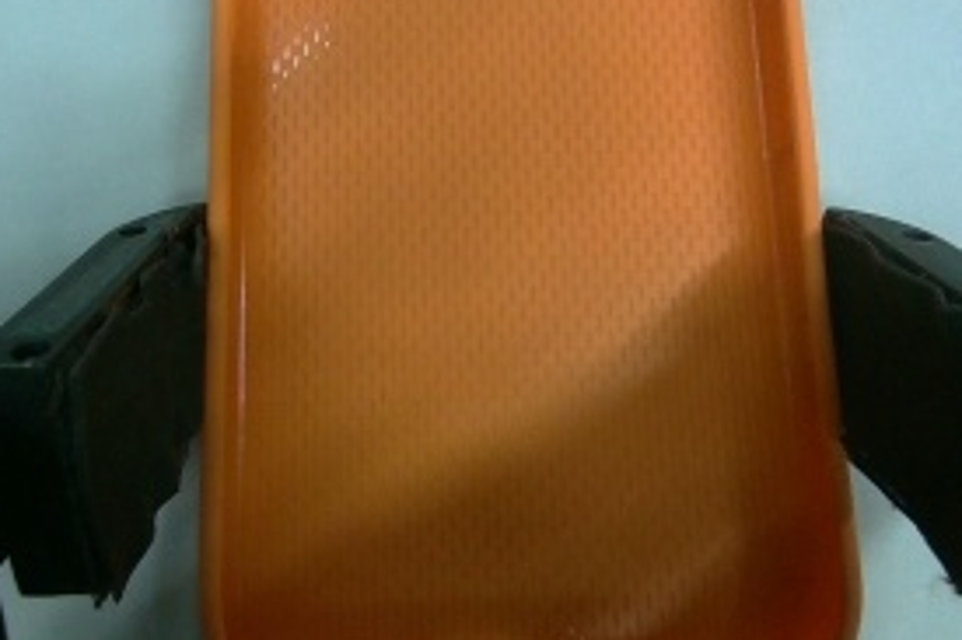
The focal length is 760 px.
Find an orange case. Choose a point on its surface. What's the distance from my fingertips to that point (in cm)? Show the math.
Where the fingertips would meet: pixel (505, 278), depth ≈ 11.4 cm
Orange case: pixel (526, 459), depth ≈ 8.8 cm
Ahead = object depth - fingertip depth = 8.8 - 11.4 = -2.6 cm
Right of the fingertips ≈ 0.0 cm
Down from the fingertips ≈ 1.9 cm
Straight-line distance = sqrt(ahead^2 + right^2 + down^2) = sqrt((-2.6)^2 + 0.0^2 + 1.9^2) = 3.2 cm
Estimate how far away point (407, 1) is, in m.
0.10
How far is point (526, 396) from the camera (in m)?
0.09
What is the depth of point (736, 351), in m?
0.09
